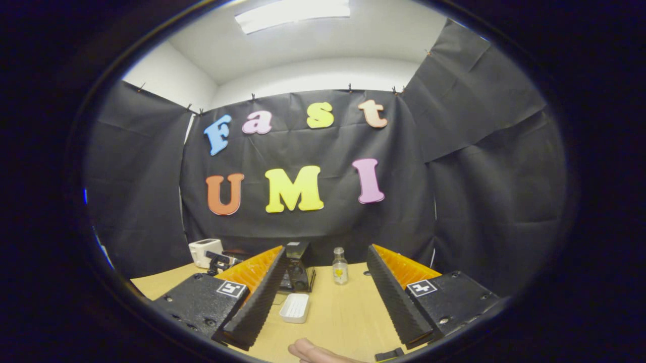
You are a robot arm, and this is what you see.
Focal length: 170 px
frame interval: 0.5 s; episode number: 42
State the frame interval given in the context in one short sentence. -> The frame interval is 0.5 s.
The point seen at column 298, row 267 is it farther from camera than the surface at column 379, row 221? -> Nope
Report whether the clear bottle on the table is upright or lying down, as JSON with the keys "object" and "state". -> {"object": "clear bottle", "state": "upright"}
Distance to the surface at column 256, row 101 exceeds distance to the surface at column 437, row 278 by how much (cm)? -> 104.8
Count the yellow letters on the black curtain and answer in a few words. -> Two yellow letters
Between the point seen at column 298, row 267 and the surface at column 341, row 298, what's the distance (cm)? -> 21.2
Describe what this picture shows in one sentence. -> A fisheye view shows a two-jawed gripper over a light wooden table with a glass bottle, a white object and other items, in front of black curtains with colorful letters spelling "Fast UMI".
